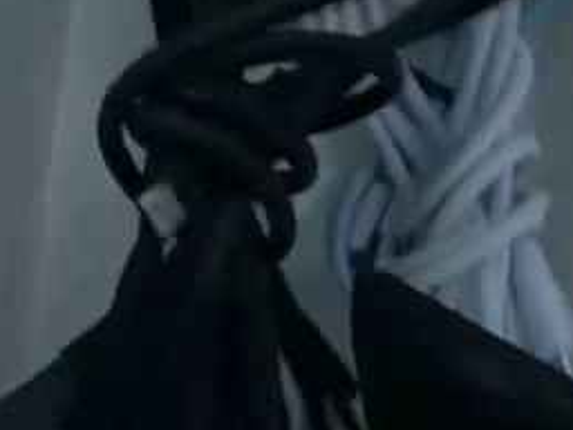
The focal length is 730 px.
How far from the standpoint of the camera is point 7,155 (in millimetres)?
165

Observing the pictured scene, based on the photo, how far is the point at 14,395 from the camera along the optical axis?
0.213 feet

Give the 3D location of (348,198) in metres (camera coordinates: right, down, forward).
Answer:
(0.014, -0.004, 0.177)

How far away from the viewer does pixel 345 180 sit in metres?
0.180

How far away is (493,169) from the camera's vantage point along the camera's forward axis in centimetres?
16.0

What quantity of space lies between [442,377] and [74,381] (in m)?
0.037

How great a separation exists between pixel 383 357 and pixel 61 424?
46mm

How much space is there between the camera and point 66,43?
17.7cm

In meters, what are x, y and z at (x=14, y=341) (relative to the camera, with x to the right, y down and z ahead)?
(-0.065, 0.030, 0.169)

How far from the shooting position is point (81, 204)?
175 millimetres

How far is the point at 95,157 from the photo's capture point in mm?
176

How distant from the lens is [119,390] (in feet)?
0.217

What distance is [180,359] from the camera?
0.082 meters

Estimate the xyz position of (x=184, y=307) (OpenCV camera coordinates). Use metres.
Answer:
(-0.013, 0.011, 0.088)
